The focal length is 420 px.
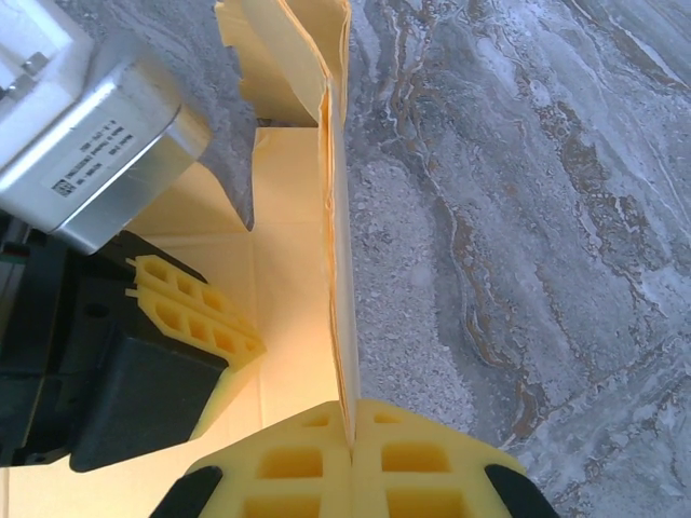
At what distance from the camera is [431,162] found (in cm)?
23.0

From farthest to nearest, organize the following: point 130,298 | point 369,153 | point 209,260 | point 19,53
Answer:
point 369,153, point 209,260, point 130,298, point 19,53

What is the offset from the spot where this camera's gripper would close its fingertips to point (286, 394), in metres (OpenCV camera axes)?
(-0.029, 0.027, 0.102)

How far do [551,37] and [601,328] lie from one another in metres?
0.18

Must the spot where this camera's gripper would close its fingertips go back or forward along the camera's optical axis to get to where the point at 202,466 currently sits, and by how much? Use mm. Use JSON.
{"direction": "back", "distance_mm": 29}

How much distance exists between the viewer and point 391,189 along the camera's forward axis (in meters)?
0.22

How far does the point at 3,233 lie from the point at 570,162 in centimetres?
27.0

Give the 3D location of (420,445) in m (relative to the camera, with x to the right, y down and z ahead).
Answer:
(0.013, 0.032, 0.071)

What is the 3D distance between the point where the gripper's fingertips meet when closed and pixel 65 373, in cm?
8.0

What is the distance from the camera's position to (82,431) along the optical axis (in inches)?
4.91

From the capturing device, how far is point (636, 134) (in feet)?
0.86

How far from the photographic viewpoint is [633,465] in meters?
0.23

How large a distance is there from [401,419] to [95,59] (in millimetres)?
92

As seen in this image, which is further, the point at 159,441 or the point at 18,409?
the point at 159,441

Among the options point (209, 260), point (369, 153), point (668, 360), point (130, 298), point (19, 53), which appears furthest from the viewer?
point (668, 360)

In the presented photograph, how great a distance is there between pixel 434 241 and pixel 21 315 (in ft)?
0.58

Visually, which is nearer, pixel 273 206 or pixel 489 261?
pixel 273 206

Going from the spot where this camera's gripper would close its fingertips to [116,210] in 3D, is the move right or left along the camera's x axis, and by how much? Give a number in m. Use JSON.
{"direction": "left", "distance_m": 0.056}

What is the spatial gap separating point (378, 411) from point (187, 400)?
0.08 m

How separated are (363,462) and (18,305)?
9.1 centimetres

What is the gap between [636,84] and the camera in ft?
0.88

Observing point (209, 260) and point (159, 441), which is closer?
point (159, 441)

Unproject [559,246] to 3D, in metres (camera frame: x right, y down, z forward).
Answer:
(0.122, -0.007, 0.241)

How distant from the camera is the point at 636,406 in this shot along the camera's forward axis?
9.40 inches

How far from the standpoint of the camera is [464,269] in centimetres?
22.7

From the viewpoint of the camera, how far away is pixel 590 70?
0.858ft

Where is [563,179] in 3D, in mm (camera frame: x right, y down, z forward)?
(127, -47, 247)
